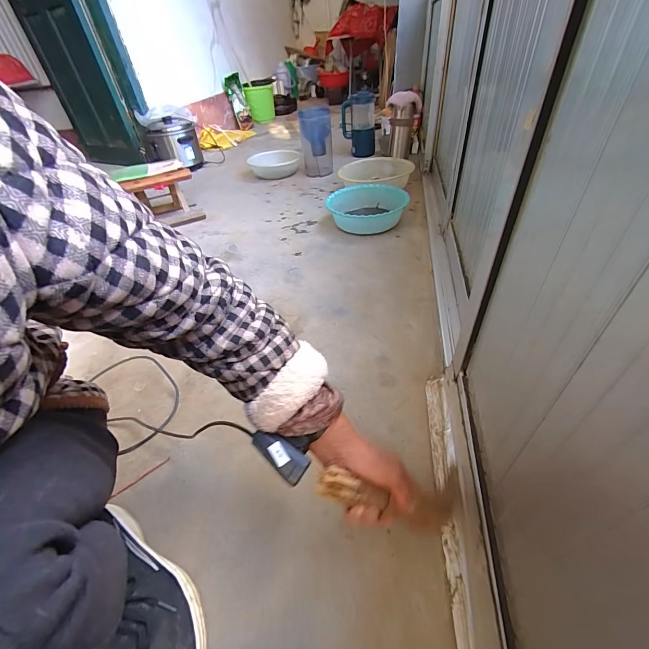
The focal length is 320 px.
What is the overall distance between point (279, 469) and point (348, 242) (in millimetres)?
843

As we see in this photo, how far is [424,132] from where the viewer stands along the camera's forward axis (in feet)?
5.162

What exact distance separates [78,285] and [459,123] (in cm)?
147.9

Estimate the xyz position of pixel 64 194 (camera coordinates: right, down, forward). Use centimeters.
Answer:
(-12.5, -6.2, 15.4)

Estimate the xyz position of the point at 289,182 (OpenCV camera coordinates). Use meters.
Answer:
(-0.167, -0.683, 1.543)

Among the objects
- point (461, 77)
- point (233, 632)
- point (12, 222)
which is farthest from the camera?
point (461, 77)

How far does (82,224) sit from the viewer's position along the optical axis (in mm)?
156

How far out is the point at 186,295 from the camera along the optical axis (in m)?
0.244

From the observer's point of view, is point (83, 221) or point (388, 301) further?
point (388, 301)

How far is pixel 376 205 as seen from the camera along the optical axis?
3.891 ft

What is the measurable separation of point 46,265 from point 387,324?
25.92 inches

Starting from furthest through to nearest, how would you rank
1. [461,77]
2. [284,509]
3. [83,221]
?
[461,77]
[284,509]
[83,221]

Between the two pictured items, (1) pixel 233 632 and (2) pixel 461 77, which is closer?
(1) pixel 233 632

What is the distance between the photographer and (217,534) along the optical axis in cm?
44.8

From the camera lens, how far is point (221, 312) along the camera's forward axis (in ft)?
0.981

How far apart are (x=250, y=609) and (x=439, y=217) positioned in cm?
108.4

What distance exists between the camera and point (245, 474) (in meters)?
0.502

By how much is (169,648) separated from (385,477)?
0.284m

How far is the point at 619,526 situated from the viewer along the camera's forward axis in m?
0.333

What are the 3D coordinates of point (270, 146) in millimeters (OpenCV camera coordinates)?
(-371, -1229, 2208)

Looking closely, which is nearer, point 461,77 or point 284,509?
point 284,509

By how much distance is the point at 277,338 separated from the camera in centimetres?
33.6

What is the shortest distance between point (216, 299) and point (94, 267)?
0.400ft
